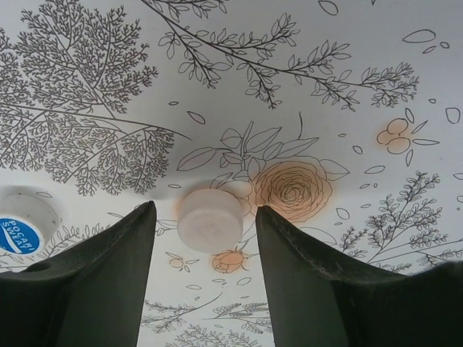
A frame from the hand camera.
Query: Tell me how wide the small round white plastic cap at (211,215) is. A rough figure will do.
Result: Somewhere near 3 cm.
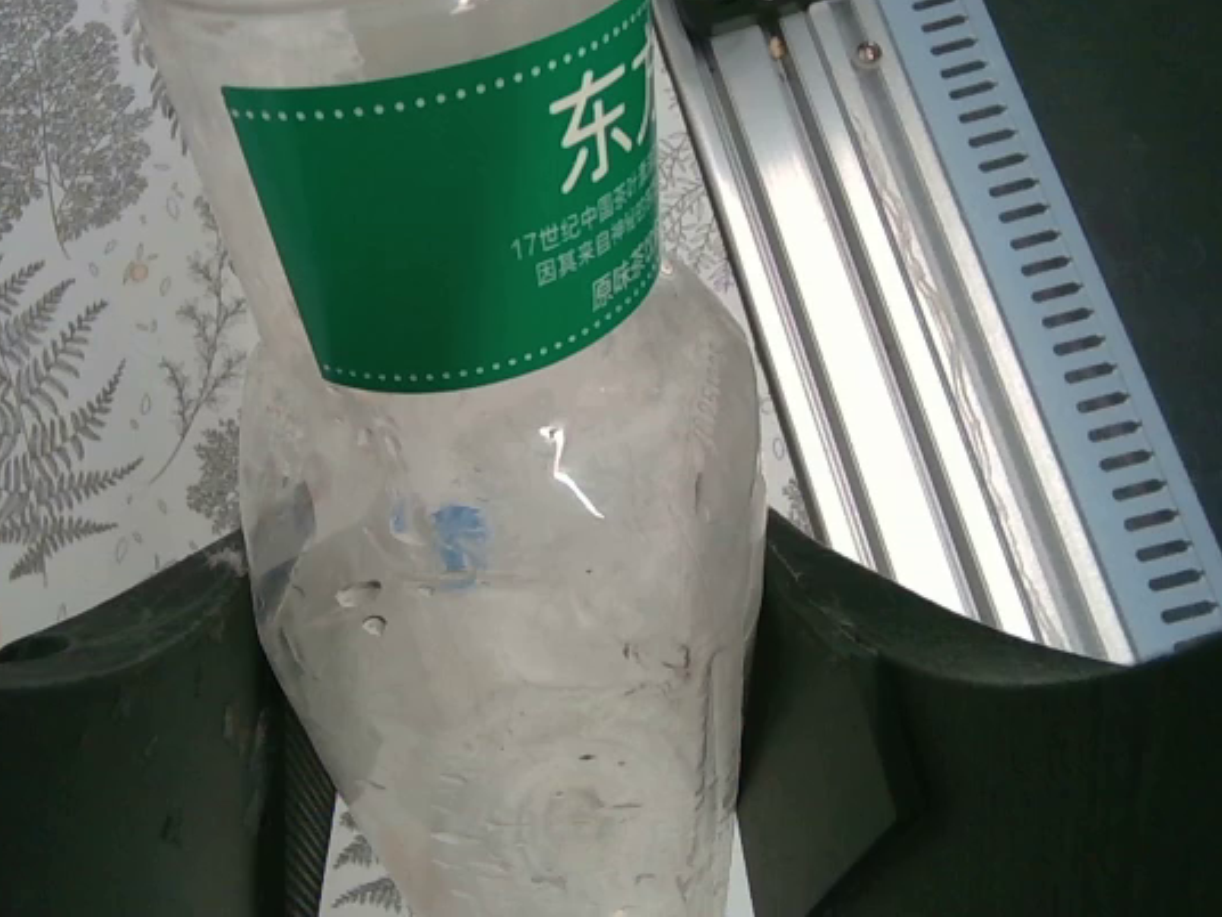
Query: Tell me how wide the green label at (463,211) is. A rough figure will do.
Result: Somewhere near 3 cm.
